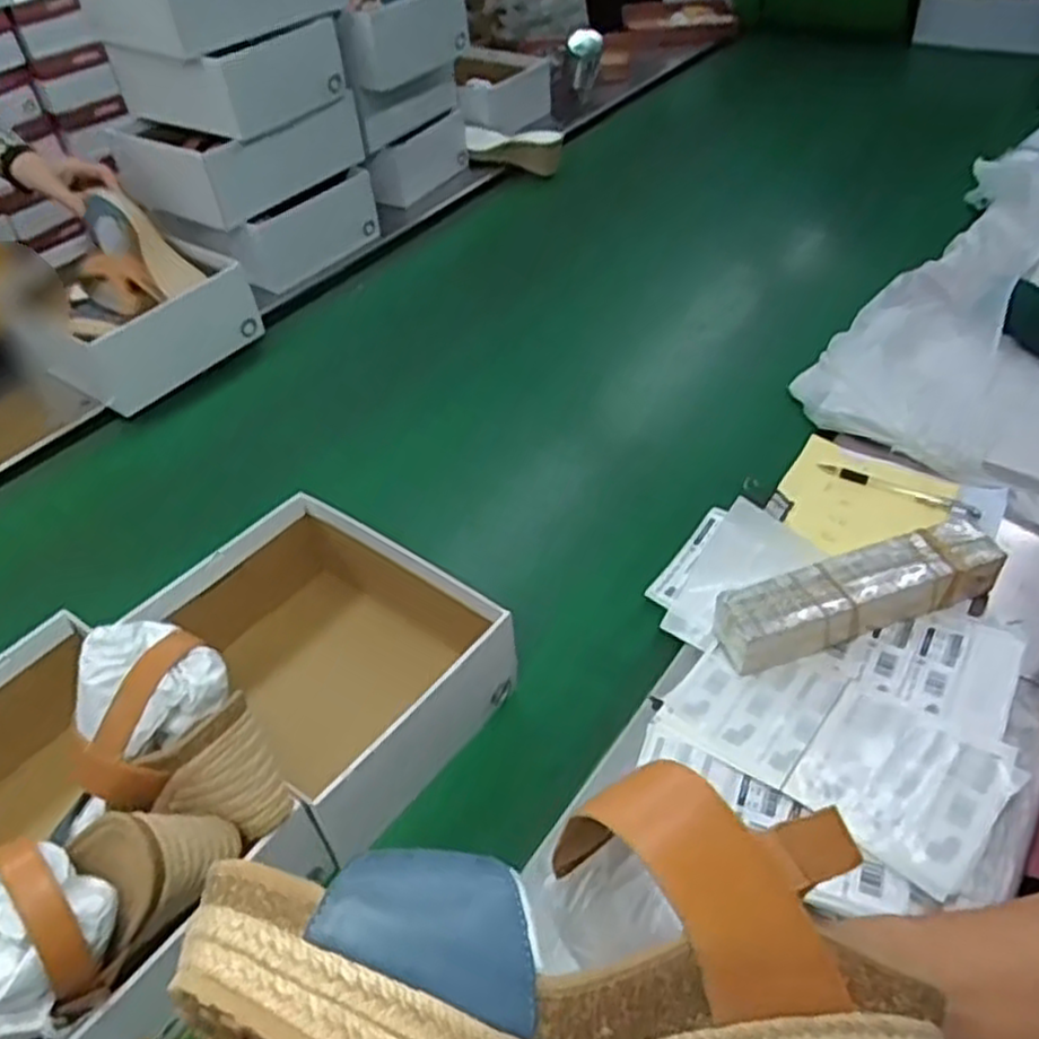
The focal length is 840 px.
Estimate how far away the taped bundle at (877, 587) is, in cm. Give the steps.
Edge pixels: (717, 642), (998, 546)
Physical size ≈ 26.0 cm
Size in pixels = √((998 - 717)² + (642 - 546)²) = 297 px
Depth = focal length · physical size / size in pixels = 840 · 26.0 / 297 = 73.5 cm
